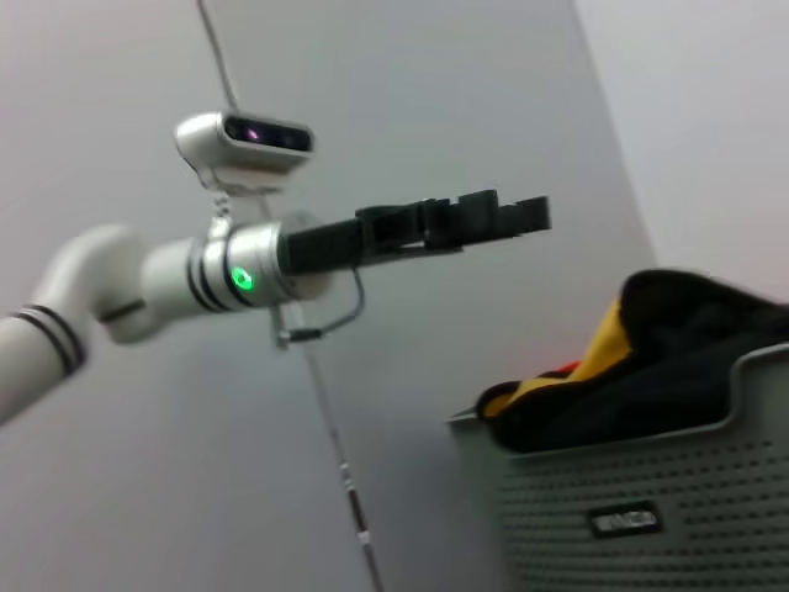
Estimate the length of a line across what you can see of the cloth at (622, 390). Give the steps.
Physical size ≈ 17.4 cm
Opposite edges: (547, 450), (747, 293)
Size in pixels = √((747 - 547)² + (450 - 293)²) = 254 px
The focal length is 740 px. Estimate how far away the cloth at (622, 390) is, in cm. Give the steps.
Depth = focal length · physical size / size in pixels = 740 · 17.4 / 254 = 50.7 cm
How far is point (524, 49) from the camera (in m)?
0.794
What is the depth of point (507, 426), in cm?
55.2
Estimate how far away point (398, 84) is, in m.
0.758
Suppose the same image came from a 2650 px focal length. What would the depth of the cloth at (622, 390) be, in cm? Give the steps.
Depth = focal length · physical size / size in pixels = 2650 · 17.4 / 254 = 181.5 cm
